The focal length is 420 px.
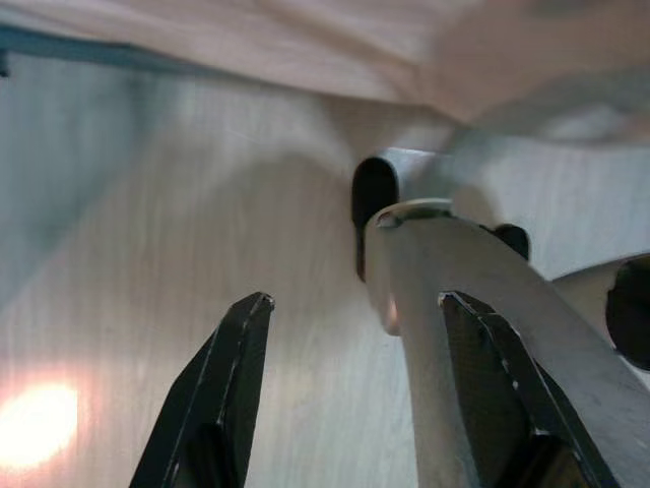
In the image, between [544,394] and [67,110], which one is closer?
[544,394]

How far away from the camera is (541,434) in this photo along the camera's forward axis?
2.67 inches

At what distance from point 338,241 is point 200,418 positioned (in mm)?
535

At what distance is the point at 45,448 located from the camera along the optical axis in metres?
0.643

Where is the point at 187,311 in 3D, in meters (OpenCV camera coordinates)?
(-0.208, 0.101, 0.611)

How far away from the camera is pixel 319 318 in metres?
0.624

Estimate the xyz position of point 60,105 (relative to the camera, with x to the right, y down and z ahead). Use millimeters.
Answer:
(-353, -181, 545)

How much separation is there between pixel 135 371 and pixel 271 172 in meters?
0.360

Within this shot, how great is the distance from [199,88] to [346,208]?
256mm

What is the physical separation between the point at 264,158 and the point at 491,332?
52.5cm

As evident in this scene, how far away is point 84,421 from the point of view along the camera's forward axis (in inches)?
25.01

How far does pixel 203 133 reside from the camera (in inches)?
22.33

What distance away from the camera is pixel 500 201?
0.613 meters

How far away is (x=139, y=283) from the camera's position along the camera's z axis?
0.601 metres

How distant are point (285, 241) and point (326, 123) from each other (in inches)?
6.89

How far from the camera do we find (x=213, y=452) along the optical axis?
0.070 metres

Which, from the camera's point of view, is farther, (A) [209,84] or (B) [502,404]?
(A) [209,84]

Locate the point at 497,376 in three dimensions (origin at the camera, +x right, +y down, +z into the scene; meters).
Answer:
(0.033, 0.026, 0.081)

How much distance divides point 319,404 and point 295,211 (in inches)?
12.15

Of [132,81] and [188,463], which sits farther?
[132,81]

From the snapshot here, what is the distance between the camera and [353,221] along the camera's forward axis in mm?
602
